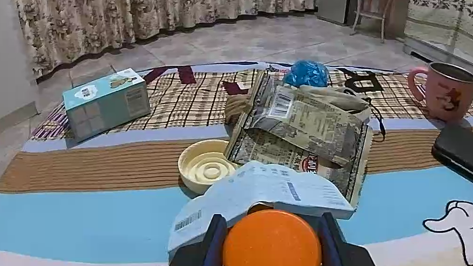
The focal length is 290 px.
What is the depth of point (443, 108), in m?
0.35
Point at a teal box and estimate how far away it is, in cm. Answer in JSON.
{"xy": [106, 102], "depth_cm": 30.8}
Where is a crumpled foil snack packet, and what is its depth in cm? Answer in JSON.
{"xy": [304, 129], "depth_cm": 25.9}
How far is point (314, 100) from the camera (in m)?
0.28
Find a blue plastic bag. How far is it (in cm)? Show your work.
Position in the image: (309, 72)
Edges: (286, 73), (328, 73)
Span in the image = 328 − 286 = 42 px
True span ≈ 5.5 cm
Depth = focal length × true span / span in the image = 290 × 5.5 / 42 = 38.0 cm
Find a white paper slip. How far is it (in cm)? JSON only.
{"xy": [262, 194], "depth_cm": 19.3}
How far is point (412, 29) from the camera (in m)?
1.98
